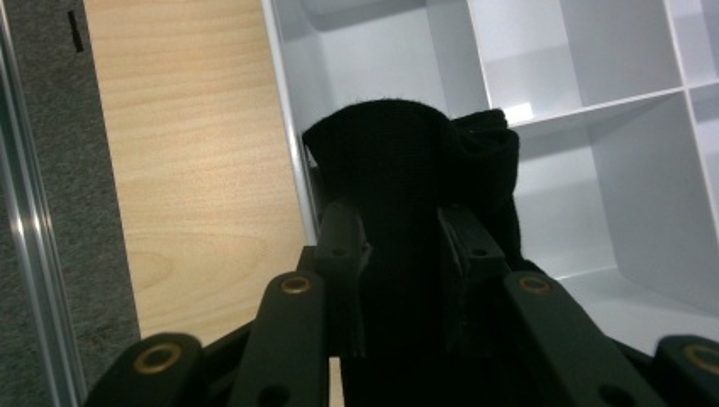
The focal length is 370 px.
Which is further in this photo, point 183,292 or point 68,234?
point 68,234

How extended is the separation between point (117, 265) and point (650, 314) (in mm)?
1030

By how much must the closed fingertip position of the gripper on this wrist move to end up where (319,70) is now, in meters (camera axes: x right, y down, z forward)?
(-0.028, -0.069, 0.057)

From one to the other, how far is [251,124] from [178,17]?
0.065 m

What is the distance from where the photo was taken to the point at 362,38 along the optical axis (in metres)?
0.175

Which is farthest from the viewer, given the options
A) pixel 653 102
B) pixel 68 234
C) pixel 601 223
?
pixel 68 234

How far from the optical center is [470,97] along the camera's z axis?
13.7 cm

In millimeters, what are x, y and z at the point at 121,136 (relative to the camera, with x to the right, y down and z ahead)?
(-119, -34, 182)

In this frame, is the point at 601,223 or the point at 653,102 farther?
the point at 601,223

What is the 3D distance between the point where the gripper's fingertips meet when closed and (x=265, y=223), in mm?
86

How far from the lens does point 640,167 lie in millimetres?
140

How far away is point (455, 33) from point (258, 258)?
13.1 cm

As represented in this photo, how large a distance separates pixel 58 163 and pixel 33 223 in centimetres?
15.2

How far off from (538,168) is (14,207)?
1114 mm

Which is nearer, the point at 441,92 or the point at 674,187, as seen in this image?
the point at 674,187

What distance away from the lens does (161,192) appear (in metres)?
0.181

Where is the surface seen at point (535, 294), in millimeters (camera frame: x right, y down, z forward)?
(32, 17, 68)

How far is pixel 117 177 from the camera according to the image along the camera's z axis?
182mm

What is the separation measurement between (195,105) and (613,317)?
0.201 metres

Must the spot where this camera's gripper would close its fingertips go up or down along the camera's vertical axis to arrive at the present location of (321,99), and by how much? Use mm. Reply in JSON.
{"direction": "up", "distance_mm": 55}

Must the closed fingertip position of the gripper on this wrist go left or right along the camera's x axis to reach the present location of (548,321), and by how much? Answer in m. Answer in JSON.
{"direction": "right", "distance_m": 0.022}

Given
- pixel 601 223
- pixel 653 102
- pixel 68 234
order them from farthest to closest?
pixel 68 234 > pixel 601 223 > pixel 653 102

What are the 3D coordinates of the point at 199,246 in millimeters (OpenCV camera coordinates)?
(-79, 21, 180)

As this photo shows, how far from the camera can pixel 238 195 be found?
0.179 metres

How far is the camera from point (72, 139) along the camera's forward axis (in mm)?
881

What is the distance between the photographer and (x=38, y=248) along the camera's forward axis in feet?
2.853

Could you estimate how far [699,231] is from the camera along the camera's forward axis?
0.119 m
